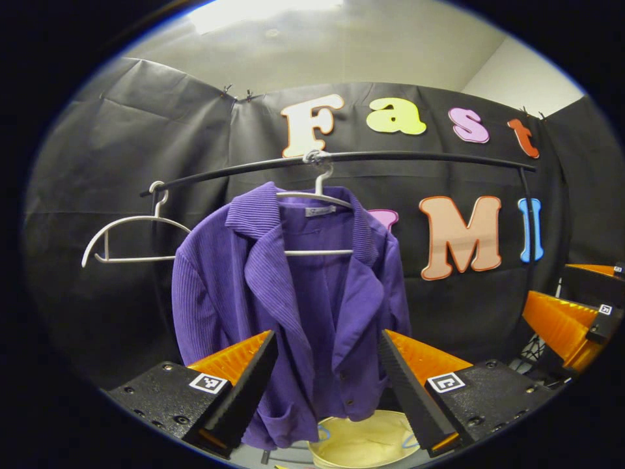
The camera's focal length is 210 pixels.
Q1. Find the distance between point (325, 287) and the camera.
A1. 33.6 cm

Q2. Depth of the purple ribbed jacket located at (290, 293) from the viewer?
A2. 22.5 cm

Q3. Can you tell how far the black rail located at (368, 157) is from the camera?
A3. 30.7 cm

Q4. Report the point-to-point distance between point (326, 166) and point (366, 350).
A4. 37.0 cm

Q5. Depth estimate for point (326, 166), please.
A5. 32.4 cm

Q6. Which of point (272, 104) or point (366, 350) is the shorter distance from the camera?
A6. Point (366, 350)

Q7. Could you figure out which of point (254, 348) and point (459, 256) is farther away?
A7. Point (459, 256)

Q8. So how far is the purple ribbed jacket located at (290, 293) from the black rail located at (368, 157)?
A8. 25.8 cm

